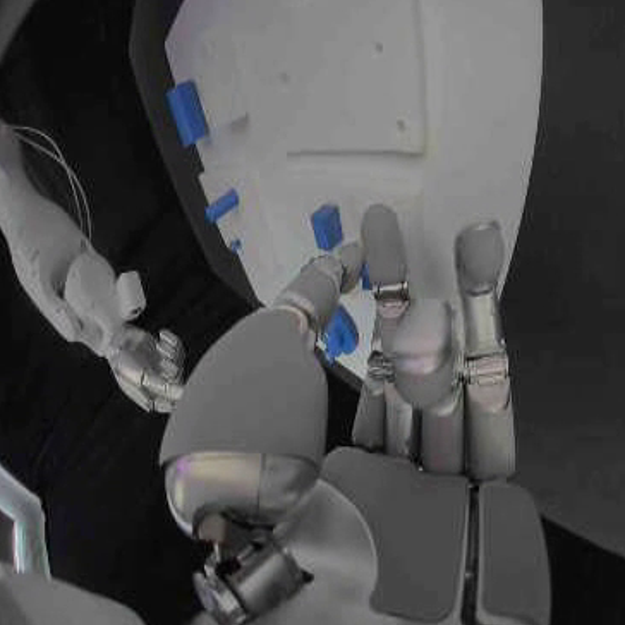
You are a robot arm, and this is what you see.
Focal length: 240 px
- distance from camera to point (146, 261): 113.2 cm
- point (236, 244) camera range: 31.4 cm
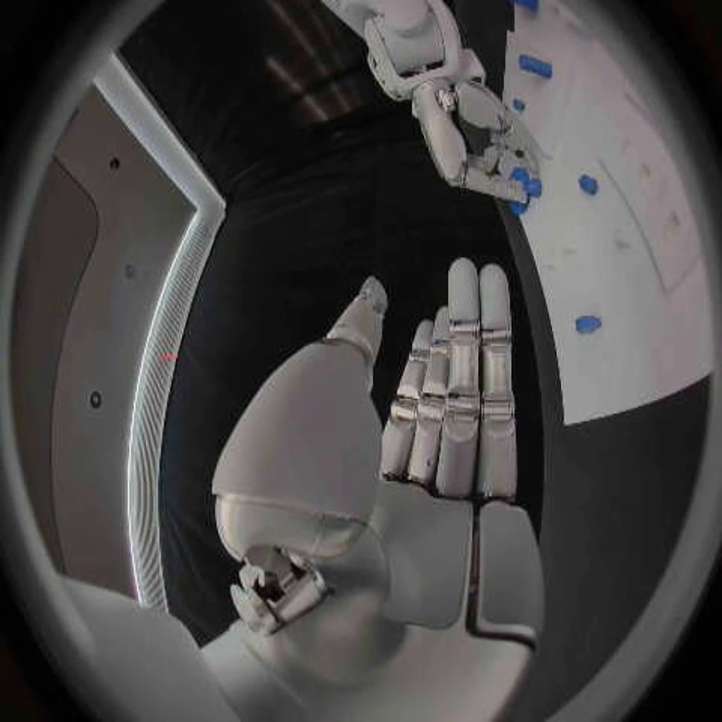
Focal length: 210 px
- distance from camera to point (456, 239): 74.6 cm
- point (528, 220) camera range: 22.0 cm
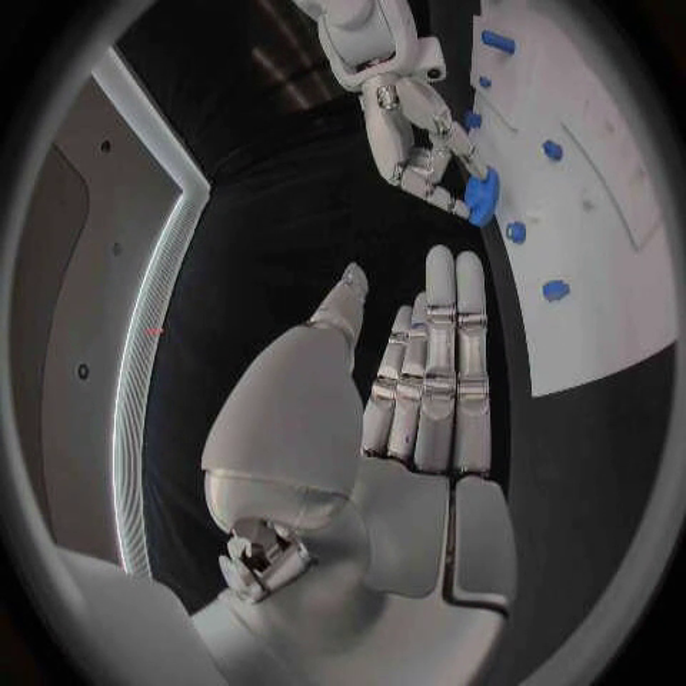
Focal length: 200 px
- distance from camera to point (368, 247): 77.2 cm
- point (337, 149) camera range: 104.2 cm
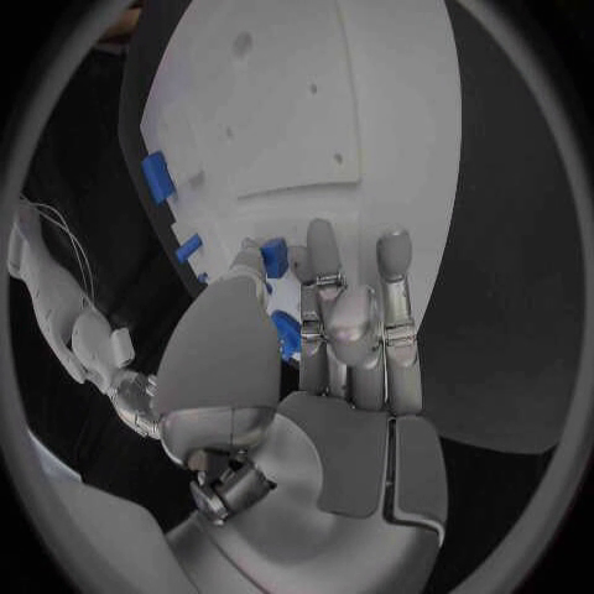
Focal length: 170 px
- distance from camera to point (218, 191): 14.6 cm
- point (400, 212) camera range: 8.1 cm
